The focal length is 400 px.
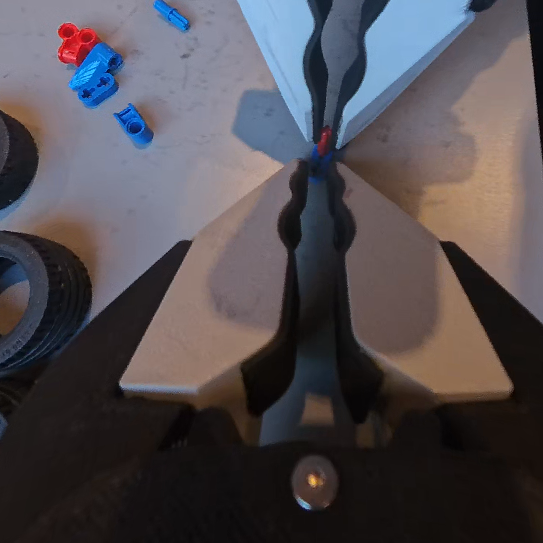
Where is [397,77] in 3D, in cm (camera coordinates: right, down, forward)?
(3.5, -5.3, 9.8)

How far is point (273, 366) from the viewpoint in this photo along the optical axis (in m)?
0.075

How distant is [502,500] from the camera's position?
51mm

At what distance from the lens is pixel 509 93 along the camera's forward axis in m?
0.142

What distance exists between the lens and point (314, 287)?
0.147 meters

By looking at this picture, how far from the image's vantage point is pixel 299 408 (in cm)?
14.5

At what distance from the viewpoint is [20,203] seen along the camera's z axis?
0.527 feet

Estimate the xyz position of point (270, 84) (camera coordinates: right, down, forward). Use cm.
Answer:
(0.0, -7.8, 15.4)

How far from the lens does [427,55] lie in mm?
91

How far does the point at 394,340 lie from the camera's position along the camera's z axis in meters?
0.073

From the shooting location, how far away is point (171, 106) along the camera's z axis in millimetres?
157

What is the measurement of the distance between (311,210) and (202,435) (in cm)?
10.0

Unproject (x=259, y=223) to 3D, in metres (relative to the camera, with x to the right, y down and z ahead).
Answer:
(-0.002, -0.013, 0.101)
